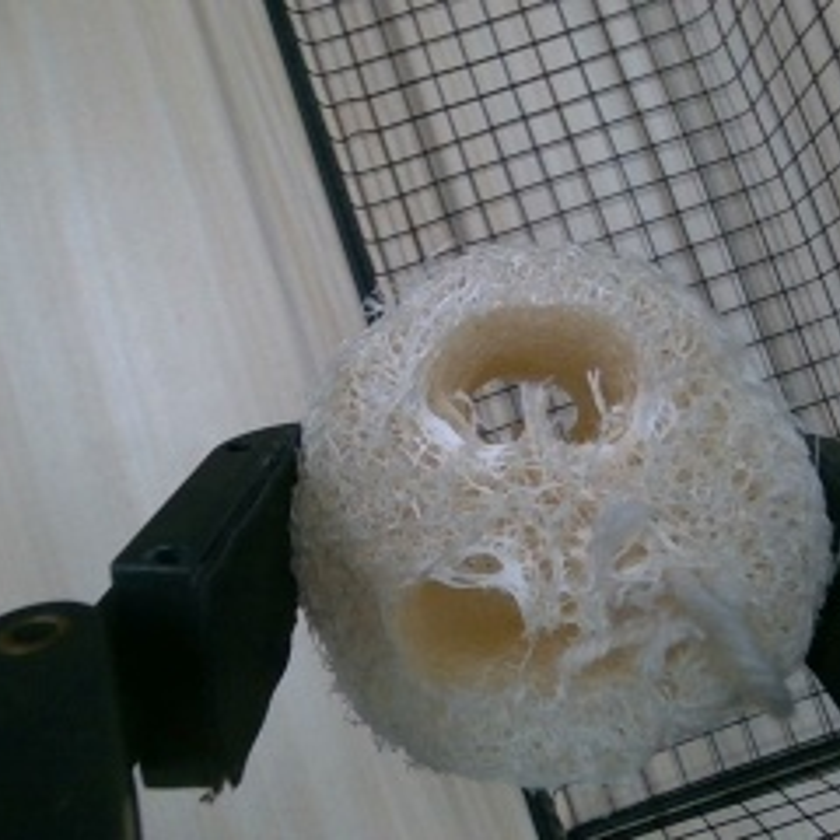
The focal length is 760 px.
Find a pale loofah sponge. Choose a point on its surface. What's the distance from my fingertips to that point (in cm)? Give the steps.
Where the fingertips would meet: pixel (520, 463), depth ≈ 11.2 cm
Pale loofah sponge: pixel (561, 582), depth ≈ 6.9 cm
Ahead = object depth − fingertip depth = 6.9 − 11.2 = -4.3 cm
Right of the fingertips ≈ 0.0 cm
Down from the fingertips ≈ 0.8 cm
Distance = √(ahead² + right² + down²) = √((-4.3)² + 0.0² + 0.8²) = 4.4 cm
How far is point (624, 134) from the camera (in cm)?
27.1
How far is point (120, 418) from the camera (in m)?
0.266
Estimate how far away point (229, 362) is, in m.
0.267
